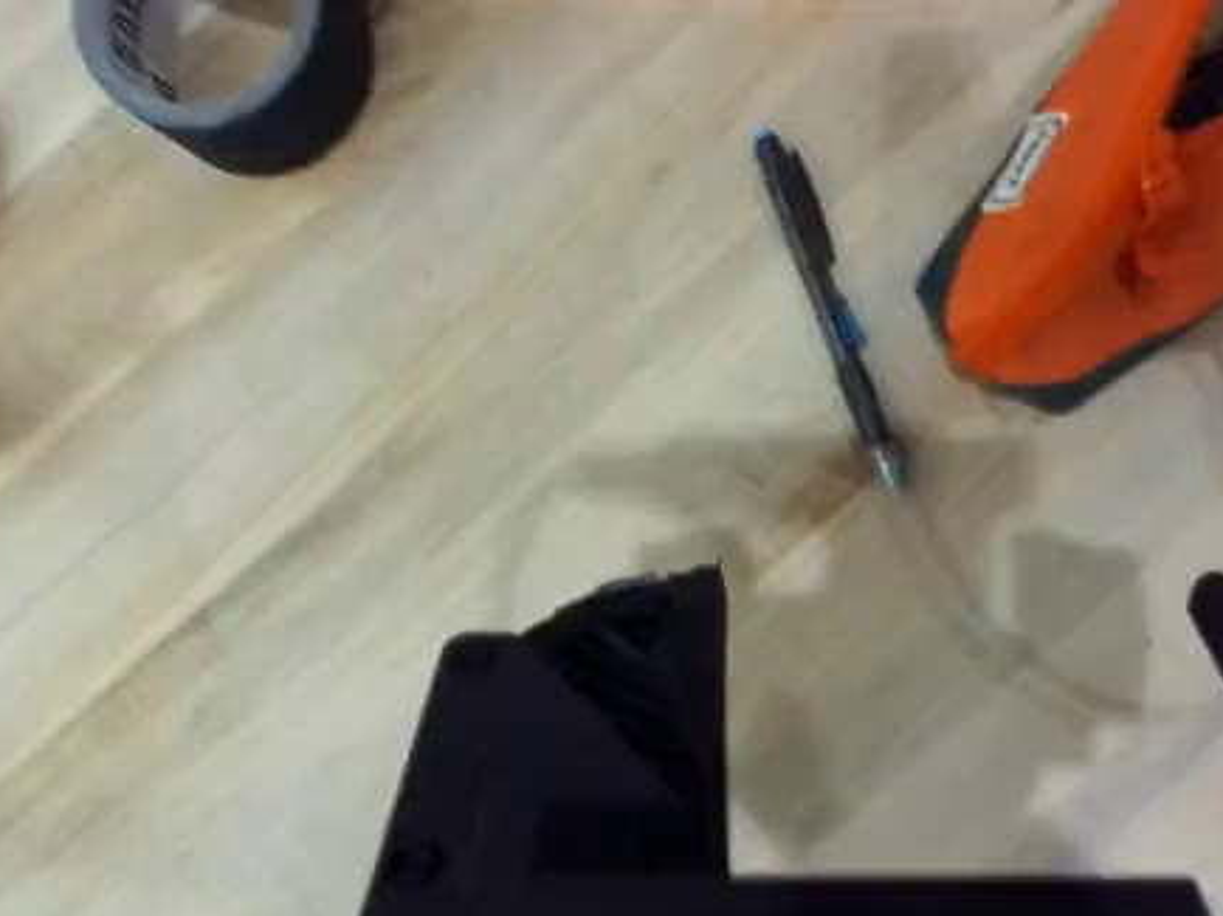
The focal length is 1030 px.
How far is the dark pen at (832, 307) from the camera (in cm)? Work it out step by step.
Real size ≈ 14.7 cm
Edge pixels: (770, 131), (899, 492)
Size in pixels = √((899 − 770)² + (492 − 131)²) = 383 px
Distance from the camera = focal length × real size ÷ size in pixels = 1030 × 14.7 ÷ 383 = 39.5 cm
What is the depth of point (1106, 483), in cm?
39.0
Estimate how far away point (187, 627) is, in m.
0.411
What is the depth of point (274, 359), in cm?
41.3
